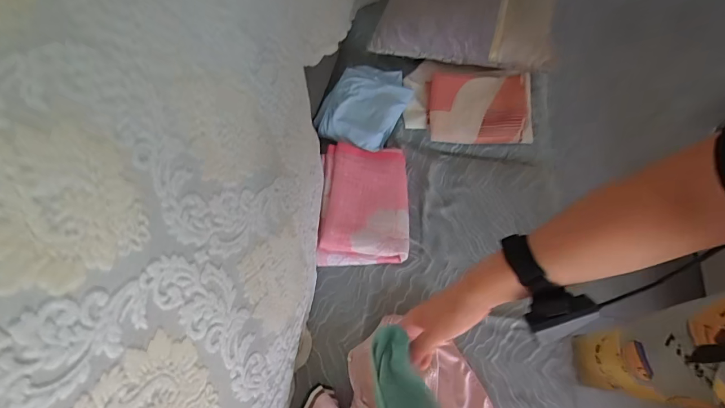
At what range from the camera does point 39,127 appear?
0.352 m

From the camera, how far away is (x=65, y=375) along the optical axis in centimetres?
34.6

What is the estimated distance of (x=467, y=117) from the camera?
920 mm

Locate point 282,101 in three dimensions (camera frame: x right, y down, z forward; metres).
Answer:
(-0.146, -0.186, 0.677)

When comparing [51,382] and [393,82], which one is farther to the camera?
[393,82]

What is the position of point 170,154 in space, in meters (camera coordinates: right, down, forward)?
(-0.238, -0.061, 0.462)

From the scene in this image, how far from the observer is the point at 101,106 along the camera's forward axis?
39.6 cm

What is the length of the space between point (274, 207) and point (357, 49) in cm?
62.3

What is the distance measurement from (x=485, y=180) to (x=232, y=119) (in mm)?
589

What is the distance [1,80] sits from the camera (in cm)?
34.6

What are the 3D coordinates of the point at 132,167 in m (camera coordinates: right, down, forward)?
(-0.257, -0.041, 0.418)

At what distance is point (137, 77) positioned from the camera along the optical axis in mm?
429

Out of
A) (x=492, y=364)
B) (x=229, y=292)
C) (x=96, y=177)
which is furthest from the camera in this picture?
(x=492, y=364)

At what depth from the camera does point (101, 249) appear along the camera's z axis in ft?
1.255

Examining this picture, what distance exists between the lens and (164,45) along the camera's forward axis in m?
0.468

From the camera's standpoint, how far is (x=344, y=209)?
810 millimetres

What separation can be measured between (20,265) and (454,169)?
2.577 ft

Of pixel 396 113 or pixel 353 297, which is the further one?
pixel 396 113

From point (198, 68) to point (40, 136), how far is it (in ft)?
0.723

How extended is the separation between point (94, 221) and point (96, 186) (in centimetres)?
3.5

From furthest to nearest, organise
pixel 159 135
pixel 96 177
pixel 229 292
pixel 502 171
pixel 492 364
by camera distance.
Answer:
pixel 502 171
pixel 492 364
pixel 229 292
pixel 159 135
pixel 96 177

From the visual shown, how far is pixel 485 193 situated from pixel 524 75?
0.301 m

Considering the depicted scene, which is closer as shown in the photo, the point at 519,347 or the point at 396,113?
the point at 519,347
